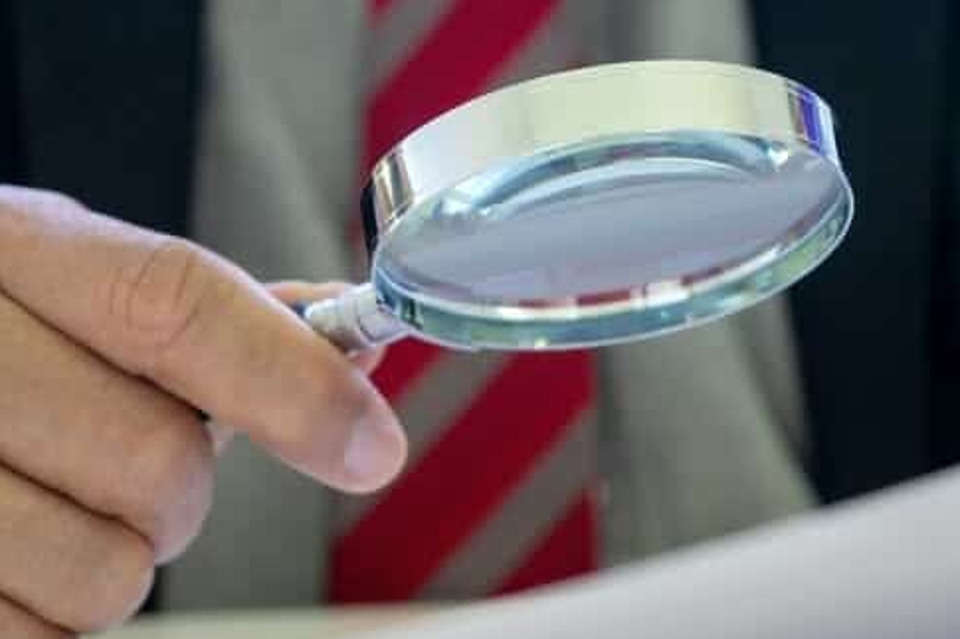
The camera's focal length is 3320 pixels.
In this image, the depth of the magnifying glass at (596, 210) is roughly 51.3 cm.
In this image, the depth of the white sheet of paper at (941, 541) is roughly 41.1 cm.
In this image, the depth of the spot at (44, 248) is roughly 55.1 cm.
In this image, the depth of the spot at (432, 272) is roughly 51.6 cm.
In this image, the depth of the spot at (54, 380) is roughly 54.9 cm.
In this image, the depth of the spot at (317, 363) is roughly 53.0 cm.
